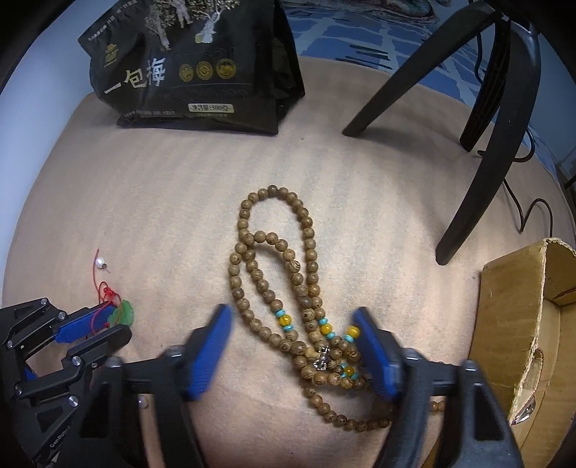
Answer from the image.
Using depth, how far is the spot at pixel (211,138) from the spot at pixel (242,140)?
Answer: around 30mm
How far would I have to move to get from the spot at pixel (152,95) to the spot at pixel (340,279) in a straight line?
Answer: around 235mm
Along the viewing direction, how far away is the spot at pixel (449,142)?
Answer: around 151mm
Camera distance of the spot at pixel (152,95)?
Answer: around 145mm
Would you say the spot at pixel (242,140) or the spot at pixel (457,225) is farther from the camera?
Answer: the spot at pixel (242,140)
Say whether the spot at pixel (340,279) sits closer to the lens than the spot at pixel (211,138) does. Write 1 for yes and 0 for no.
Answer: 1
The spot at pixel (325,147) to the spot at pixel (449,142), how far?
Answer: around 127mm
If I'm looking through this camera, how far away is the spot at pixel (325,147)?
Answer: around 150mm
